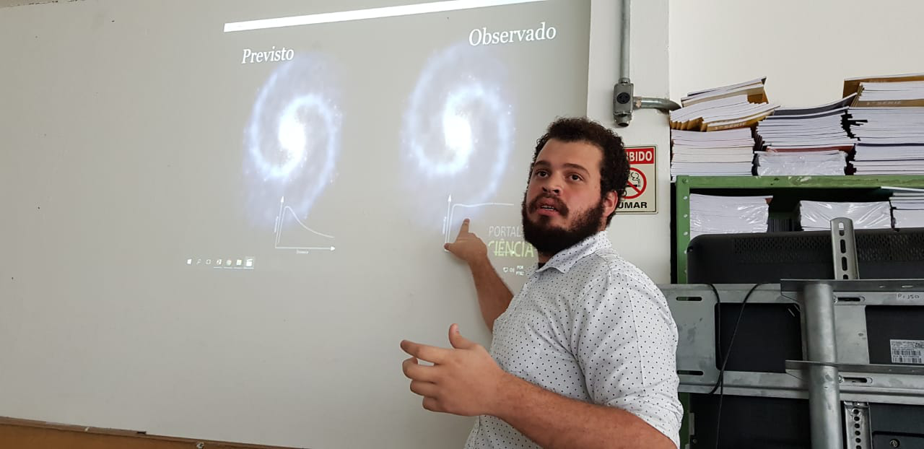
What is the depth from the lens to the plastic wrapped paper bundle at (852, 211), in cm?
133.2
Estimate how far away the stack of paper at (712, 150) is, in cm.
143.6
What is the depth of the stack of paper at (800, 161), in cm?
138.7
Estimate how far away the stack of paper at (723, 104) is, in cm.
143.7
